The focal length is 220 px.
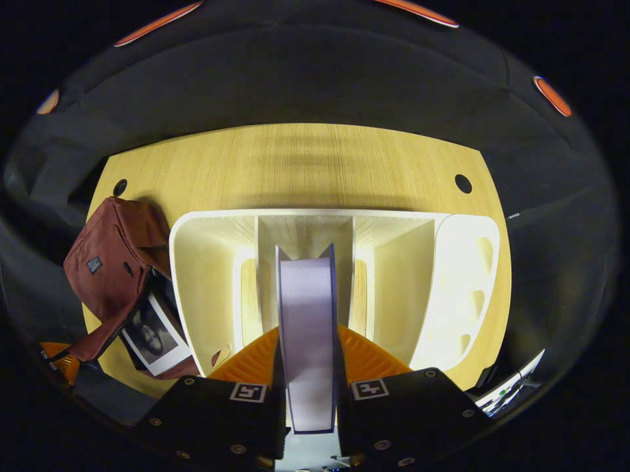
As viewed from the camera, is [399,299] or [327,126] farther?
[327,126]

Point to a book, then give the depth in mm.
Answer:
[155, 333], 230 mm

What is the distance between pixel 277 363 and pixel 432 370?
0.08 m

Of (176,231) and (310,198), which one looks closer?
(176,231)

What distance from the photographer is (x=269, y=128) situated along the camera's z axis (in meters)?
0.40

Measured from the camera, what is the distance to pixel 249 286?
0.32 m

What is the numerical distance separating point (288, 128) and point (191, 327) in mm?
448

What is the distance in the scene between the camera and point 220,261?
0.903 ft

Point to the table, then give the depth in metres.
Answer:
[299, 164], 0.381 metres

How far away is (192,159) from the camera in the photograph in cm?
38.0

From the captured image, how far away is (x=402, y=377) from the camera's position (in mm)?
64

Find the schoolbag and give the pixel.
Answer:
(109, 269)

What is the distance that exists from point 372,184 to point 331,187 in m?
0.08

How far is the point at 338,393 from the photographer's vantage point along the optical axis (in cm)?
6.7

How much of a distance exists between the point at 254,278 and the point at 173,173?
0.33 m

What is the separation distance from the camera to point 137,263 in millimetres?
222

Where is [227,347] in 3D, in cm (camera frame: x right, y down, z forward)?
(-13.7, 20.2, 27.0)

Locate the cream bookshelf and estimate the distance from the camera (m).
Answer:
(204, 282), 0.227 m

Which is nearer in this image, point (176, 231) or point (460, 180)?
point (176, 231)

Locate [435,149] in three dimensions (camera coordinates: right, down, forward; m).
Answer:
(0.294, -0.238, 0.407)

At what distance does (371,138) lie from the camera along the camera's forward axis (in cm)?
40.5
